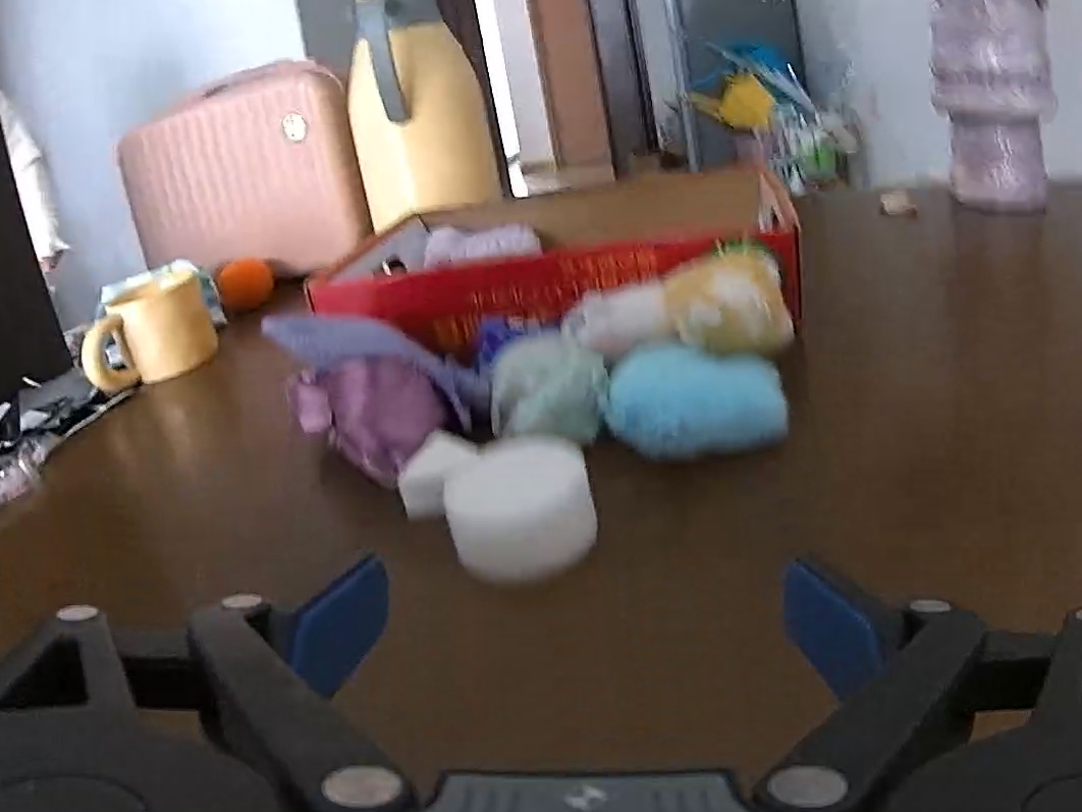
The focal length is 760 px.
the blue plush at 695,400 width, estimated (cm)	8.6
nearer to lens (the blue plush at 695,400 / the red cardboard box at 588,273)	blue plush
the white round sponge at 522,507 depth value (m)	0.288
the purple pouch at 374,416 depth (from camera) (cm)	36.8
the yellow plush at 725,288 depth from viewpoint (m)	0.364
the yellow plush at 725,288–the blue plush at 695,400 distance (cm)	6.0
